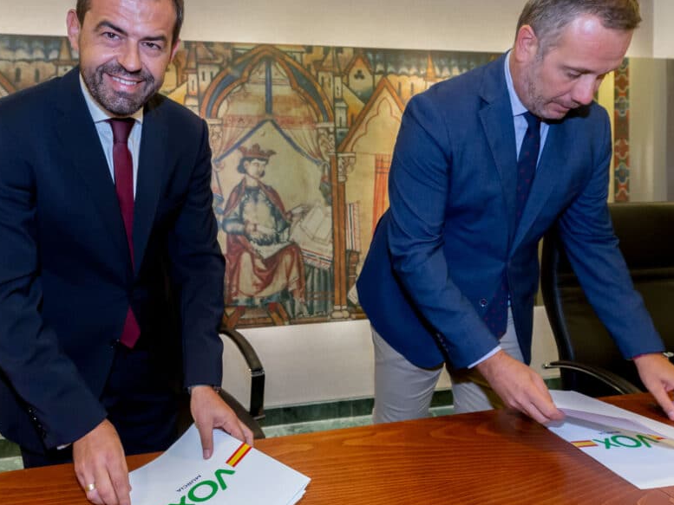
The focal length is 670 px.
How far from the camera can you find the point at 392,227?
170 cm

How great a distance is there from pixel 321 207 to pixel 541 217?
218 cm

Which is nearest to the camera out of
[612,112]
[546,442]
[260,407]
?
[546,442]

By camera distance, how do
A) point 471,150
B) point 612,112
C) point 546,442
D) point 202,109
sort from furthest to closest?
point 612,112
point 202,109
point 471,150
point 546,442

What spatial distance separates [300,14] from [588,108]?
8.04 feet

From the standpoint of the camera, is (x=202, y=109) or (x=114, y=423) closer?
(x=114, y=423)

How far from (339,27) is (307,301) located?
5.39 ft

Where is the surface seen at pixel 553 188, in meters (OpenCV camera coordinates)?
(0.56, -0.17, 1.75)

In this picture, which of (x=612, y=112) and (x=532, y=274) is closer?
(x=532, y=274)

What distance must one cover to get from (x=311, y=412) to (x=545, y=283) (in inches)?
79.7

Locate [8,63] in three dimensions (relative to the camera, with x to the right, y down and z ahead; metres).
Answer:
(-1.67, -0.96, 3.31)

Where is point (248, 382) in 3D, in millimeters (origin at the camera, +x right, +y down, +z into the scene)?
(-520, 762, 3888)

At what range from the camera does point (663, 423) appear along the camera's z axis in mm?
1511

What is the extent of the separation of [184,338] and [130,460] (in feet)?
1.06

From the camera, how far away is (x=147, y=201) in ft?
4.96

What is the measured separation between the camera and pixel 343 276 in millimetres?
3967

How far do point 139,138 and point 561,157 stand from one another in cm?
108

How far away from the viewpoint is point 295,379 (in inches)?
157

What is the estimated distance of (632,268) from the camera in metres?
2.60

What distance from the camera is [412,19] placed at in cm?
411

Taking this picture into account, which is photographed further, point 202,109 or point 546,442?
point 202,109

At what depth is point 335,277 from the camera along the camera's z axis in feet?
13.0

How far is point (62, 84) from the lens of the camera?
1.46 m
